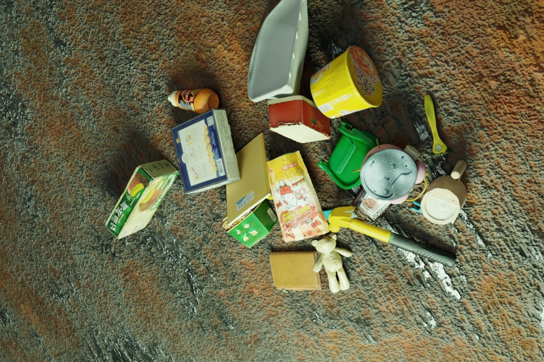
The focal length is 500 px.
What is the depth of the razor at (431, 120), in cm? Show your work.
Opposite edges: (429, 94), (440, 154)
Physical span parallel to the image plane ≈ 13.0 cm
Apparent span = √((440 − 429)² + (154 − 94)²) = 61 px
Depth = focal length × physical span / apparent span = 500 × 13.0 / 61 = 106.6 cm
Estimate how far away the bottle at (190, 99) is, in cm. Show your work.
Opposite edges: (168, 101), (218, 96)
Physical span parallel to the image plane ≈ 12.9 cm
Apparent span = √((218 − 168)² + (101 − 96)²) = 50 px
Depth = focal length × physical span / apparent span = 500 × 12.9 / 50 = 129.0 cm
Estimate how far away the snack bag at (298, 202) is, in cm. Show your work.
Opposite edges: (284, 154), (307, 239)
Physical span parallel to the image plane ≈ 21.3 cm
Apparent span = √((307 − 284)² + (239 − 154)²) = 88 px
Depth = focal length × physical span / apparent span = 500 × 21.3 / 88 = 121.0 cm
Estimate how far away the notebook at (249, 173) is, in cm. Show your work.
Opposite edges: (262, 133), (229, 224)
Physical span parallel to the image plane ≈ 23.7 cm
Apparent span = √((262 − 229)² + (224 − 133)²) = 97 px
Depth = focal length × physical span / apparent span = 500 × 23.7 / 97 = 122.2 cm
